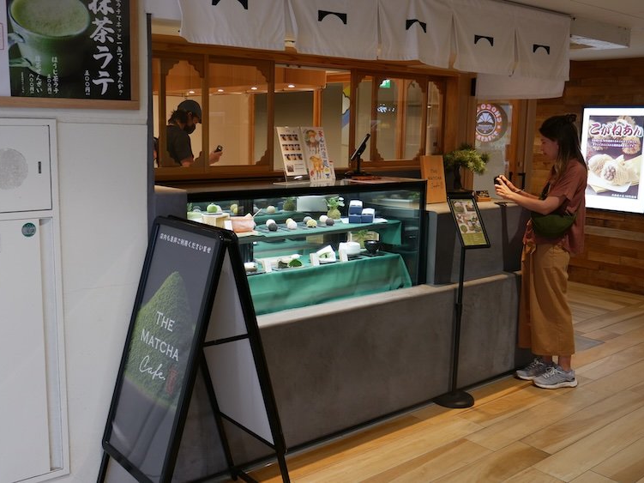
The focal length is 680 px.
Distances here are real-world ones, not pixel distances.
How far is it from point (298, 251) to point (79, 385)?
146 centimetres

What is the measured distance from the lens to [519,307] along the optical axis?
494 centimetres

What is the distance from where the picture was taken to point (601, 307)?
726 centimetres

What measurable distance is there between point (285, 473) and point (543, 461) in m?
1.67

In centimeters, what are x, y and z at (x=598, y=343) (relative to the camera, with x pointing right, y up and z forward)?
(247, -91, 599)

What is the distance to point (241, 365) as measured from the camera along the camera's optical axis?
9.50ft

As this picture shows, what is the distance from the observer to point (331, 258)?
13.4 ft

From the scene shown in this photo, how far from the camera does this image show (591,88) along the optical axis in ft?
26.4

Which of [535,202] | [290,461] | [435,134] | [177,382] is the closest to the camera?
[177,382]

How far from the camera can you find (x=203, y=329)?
2590 millimetres

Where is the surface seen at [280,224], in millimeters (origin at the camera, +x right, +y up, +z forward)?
(-233, 97, 3841)

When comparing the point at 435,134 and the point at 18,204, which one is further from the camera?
the point at 435,134

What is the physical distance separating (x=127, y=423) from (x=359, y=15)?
8.19ft

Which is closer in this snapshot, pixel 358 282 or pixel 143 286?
pixel 143 286

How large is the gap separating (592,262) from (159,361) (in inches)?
266

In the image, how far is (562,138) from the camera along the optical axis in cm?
452

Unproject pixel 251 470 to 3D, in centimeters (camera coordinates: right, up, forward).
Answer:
(-37, -120, 355)

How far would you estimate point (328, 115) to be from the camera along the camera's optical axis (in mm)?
5777

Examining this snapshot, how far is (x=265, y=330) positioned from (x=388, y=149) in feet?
8.82

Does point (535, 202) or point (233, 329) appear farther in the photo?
point (535, 202)

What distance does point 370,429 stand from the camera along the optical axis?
13.3 feet

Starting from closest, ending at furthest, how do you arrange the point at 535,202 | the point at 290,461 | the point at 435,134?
the point at 290,461 → the point at 535,202 → the point at 435,134

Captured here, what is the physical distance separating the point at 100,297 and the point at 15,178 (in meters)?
0.63
